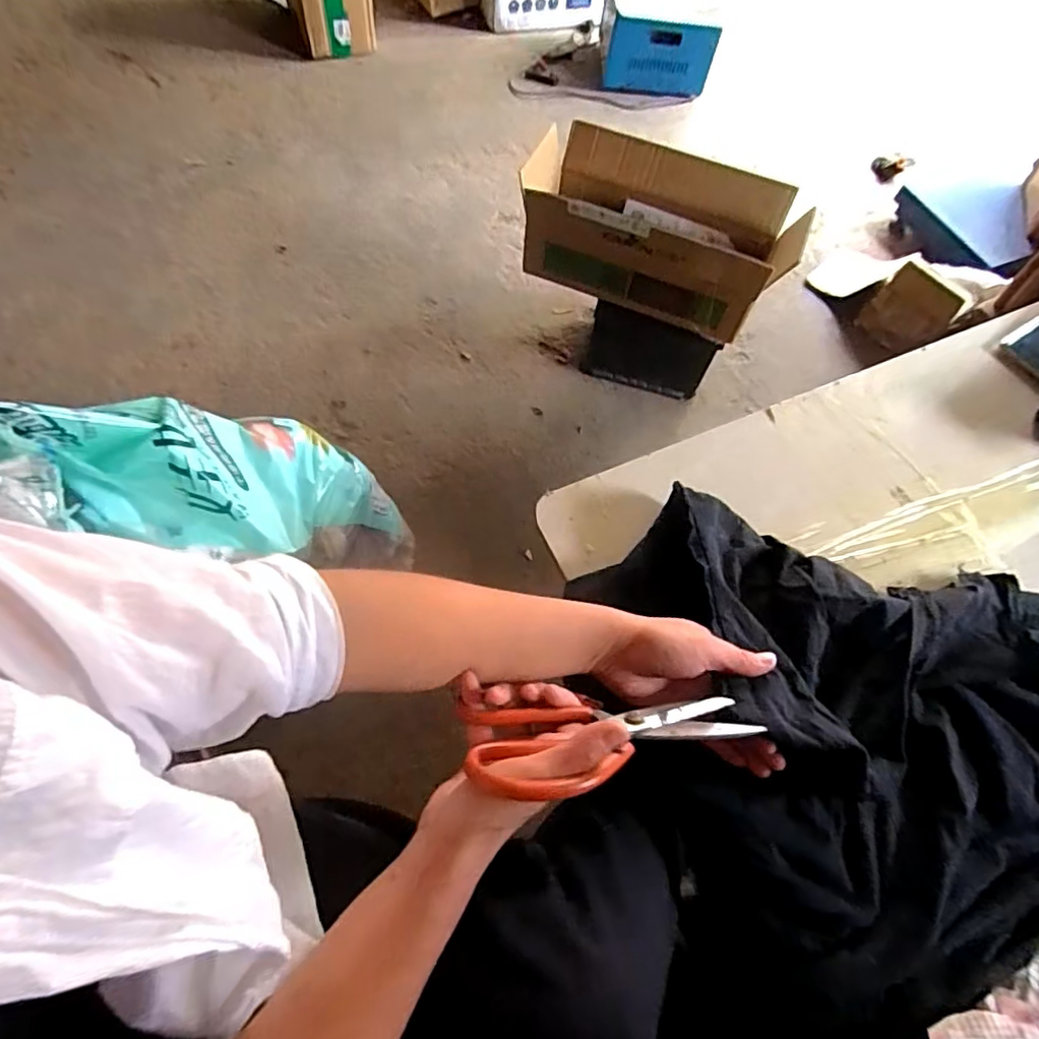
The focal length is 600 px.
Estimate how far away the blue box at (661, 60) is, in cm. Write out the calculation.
Edges: (602, 49), (711, 65)
True span ≈ 26.6 cm
Apparent span = √((711 - 602)² + (65 - 49)²) = 110 px
Distance = focal length · true span / apparent span = 600 · 26.6 / 110 = 145.1 cm
